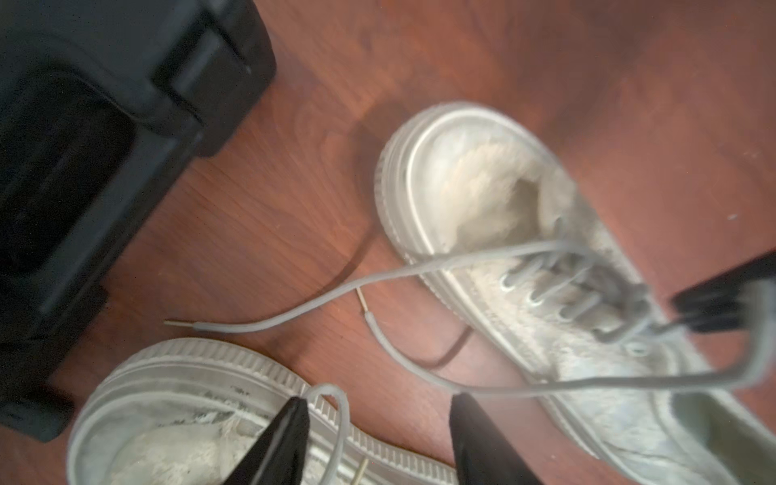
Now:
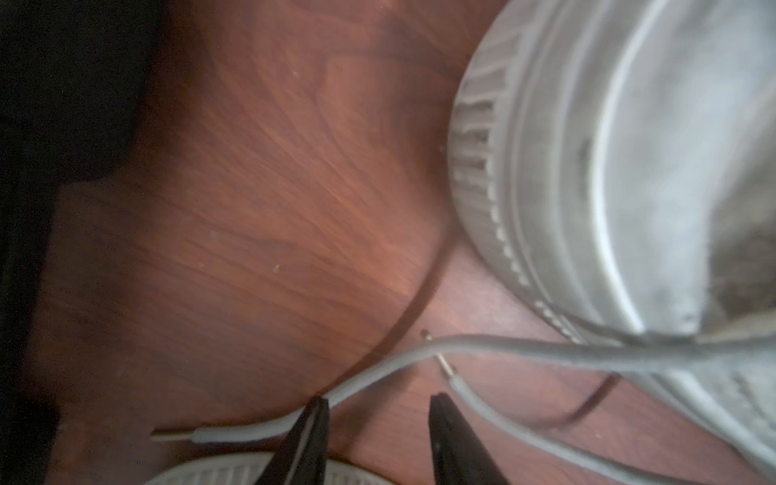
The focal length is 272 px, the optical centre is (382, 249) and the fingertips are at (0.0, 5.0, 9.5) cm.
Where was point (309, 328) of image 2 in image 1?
[287, 266]
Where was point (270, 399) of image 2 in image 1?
[250, 309]
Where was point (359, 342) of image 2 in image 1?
[315, 281]
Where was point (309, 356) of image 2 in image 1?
[283, 285]
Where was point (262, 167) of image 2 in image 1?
[284, 172]
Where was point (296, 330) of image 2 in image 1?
[280, 266]
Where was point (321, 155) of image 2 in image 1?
[315, 173]
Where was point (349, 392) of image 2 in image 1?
[303, 310]
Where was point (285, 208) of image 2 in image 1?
[291, 195]
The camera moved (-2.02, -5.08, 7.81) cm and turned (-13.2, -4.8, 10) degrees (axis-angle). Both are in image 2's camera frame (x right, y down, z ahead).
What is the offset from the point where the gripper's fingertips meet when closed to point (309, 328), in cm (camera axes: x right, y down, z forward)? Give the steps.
In image 1: (287, 266)
Lens distortion: small
With the camera's turn undone = (287, 266) rotated by (13.2, 4.8, -10) degrees = (310, 218)
Shift in y = 218 - 328 = -110 px
Pixels from centre = 218 - 249 = -31 px
Depth = (focal length · move down - pixels from centre · move ahead) / shift = (272 · (-5.08) - (-31) · 7.81) / (-110) = (-1381.76 - (-242.11)) / (-110) = -1139.65 / (-110) = 10.4 cm
Right of the camera ≈ -2.8 cm
Down from the camera ≈ 2.8 cm
Offset = (right, down, depth) - fingertips = (-2.8, 2.8, 10.4) - (0.0, 5.0, 9.5) = (-2.8, -2.2, 0.9) cm
If I closed now, would that point be between the fingertips? no
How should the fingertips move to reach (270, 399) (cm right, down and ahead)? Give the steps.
In image 1: (250, 309)
Lens distortion: small
With the camera's turn undone = (250, 309) rotated by (13.2, 4.8, -10) degrees = (287, 263)
Shift in y = 263 - 399 = -136 px
Pixels from centre = 263 - 249 = 14 px
Depth = (focal length · move down - pixels from centre · move ahead) / shift = (272 · (-5.08) - 14 · 7.81) / (-136) = (-1381.76 - 109.34) / (-136) = -1491.1 / (-136) = 11.0 cm
Right of the camera ≈ -4.5 cm
Down from the camera ≈ 5.7 cm
Offset = (right, down, depth) - fingertips = (-4.5, 5.7, 11.0) - (0.0, 5.0, 9.5) = (-4.5, 0.7, 1.5) cm
If I closed now, would that point be between the fingertips? maybe
